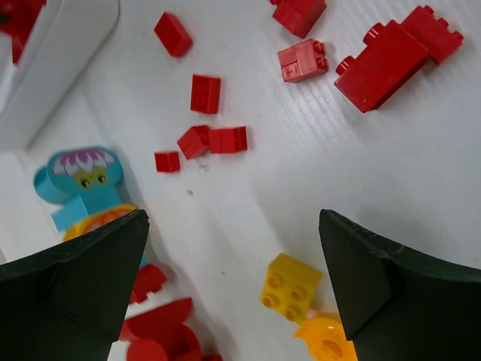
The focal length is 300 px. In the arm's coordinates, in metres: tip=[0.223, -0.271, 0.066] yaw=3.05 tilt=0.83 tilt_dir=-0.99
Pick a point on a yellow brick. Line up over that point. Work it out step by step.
Yellow brick: pixel (291, 280)
Going straight down, the gripper lands at: (278, 191)
Gap right in the image: about 0.019 m
Gap up in the image: about -0.050 m
Image right, in the arm's axes = (cos(yaw), sin(yaw)) = (cos(3.05), sin(3.05)) = (-0.996, 0.091)
Image up, in the arm's axes = (-sin(yaw), cos(yaw)) = (-0.091, -0.996)
Move = gap right * image right + gap up * image up = 0.019 * (-0.996, 0.091) + (-0.050) * (-0.091, -0.996) = (-0.014, 0.052) m
Target = tip + move = (0.223, -0.271) + (-0.014, 0.052) = (0.209, -0.219) m
Distance to move = sqrt((-0.014)^2 + 0.052^2) = 0.054 m
Lined up already (within 0.02 m)? 0.054 >= 0.02, so no
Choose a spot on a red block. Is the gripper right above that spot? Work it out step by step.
Red block: pixel (170, 31)
Going straight down, the gripper lands at: (278, 191)
Gap right in the image: about -0.076 m
Gap up in the image: about 0.102 m
Image right, in the arm's axes = (cos(yaw), sin(yaw)) = (cos(3.05), sin(3.05)) = (-0.996, 0.091)
Image up, in the arm's axes = (-sin(yaw), cos(yaw)) = (-0.091, -0.996)
Move = gap right * image right + gap up * image up = -0.076 * (-0.996, 0.091) + 0.102 * (-0.091, -0.996) = (0.066, -0.109) m
Target = tip + move = (0.223, -0.271) + (0.066, -0.109) = (0.289, -0.380) m
Distance to move = sqrt(0.066^2 + (-0.109)^2) = 0.127 m
Lined up (within 0.02 m)? 0.127 >= 0.02, so no
